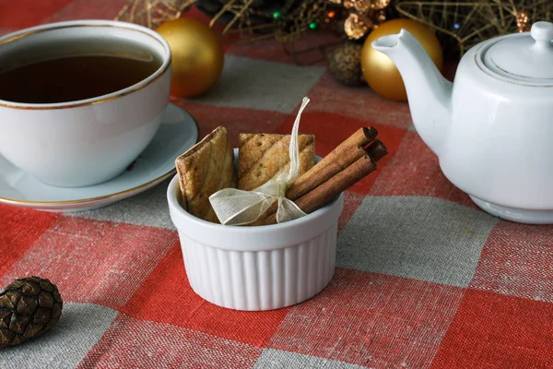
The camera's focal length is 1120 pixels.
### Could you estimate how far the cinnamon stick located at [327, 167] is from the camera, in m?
0.574 m

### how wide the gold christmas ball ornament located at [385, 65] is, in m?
0.057 m

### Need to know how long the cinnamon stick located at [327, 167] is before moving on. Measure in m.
0.080 m

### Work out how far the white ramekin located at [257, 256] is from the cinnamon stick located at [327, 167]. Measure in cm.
5.9 cm

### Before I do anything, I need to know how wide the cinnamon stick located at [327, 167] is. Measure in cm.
1.0 cm

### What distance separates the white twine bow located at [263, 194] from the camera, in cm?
57.2 cm

